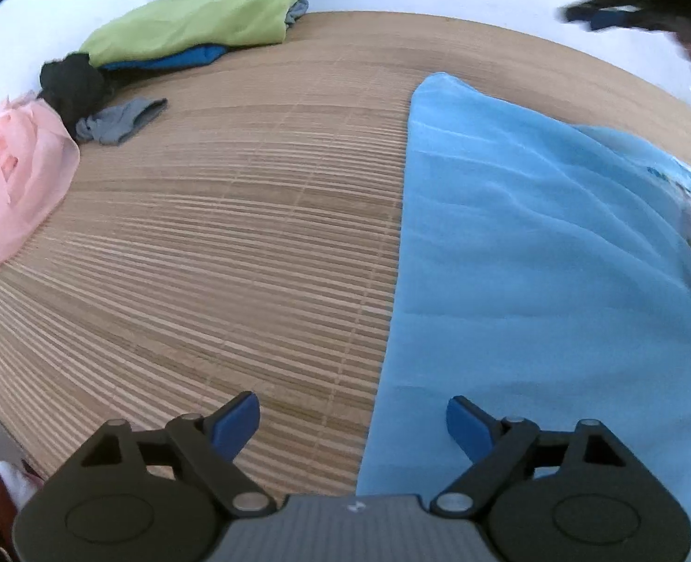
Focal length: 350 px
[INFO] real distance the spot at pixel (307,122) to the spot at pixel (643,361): 330 mm
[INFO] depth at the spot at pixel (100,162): 331 mm
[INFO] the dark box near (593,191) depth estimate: no dark box visible
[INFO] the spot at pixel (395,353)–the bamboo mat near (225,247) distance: 132 mm
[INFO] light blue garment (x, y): (542,275)
